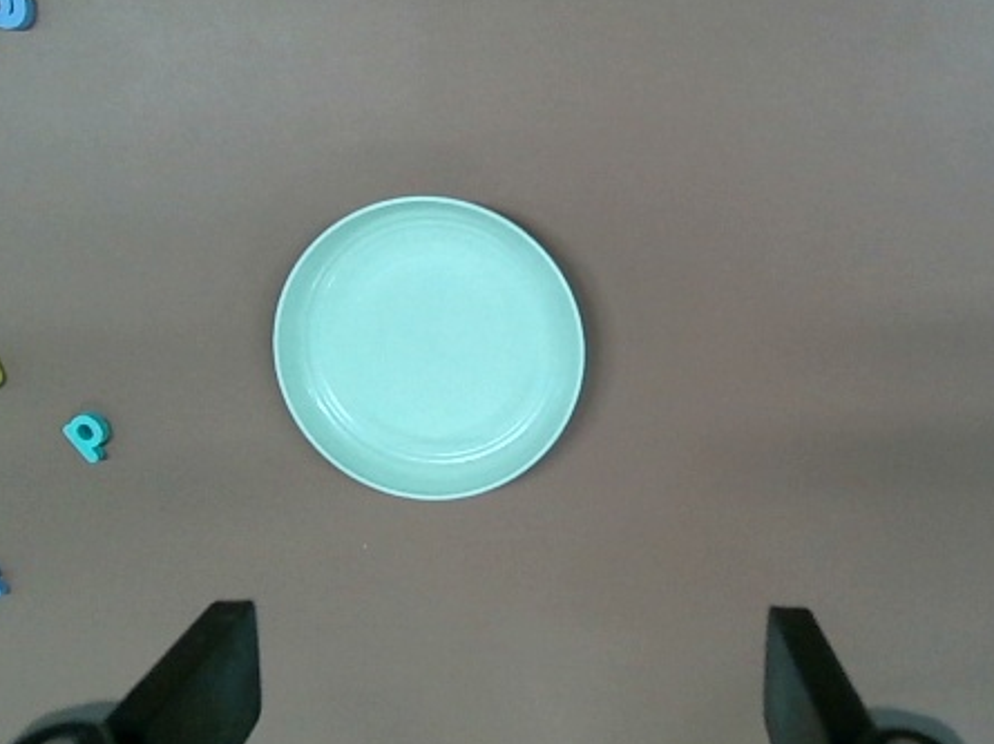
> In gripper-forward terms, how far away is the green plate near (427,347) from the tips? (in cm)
about 40.6 centimetres
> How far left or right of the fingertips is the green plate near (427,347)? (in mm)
left 83 millimetres
